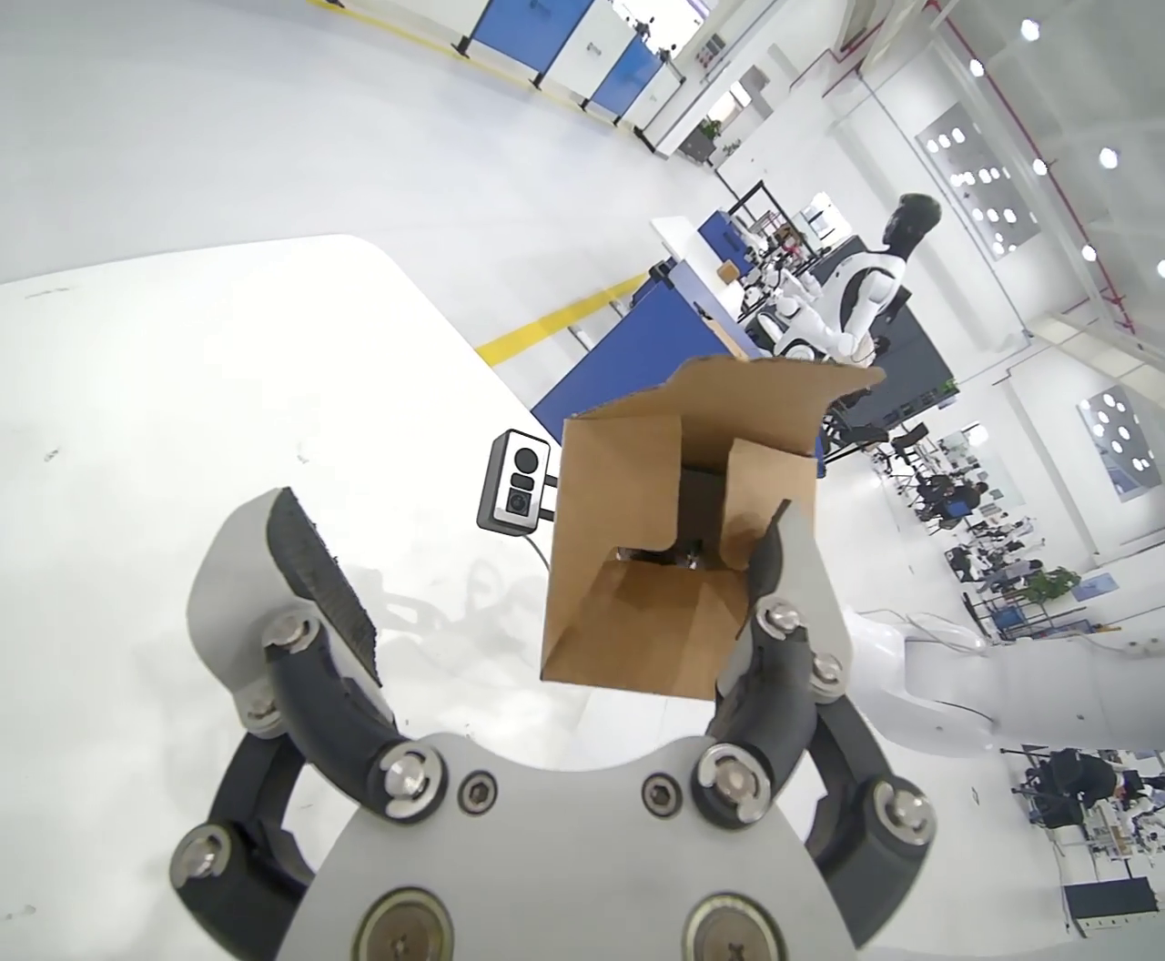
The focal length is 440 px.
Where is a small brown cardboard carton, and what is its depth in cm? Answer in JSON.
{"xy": [697, 459], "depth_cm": 15.2}
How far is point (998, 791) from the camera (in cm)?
368.2
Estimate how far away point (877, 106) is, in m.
4.835
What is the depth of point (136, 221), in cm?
107.7
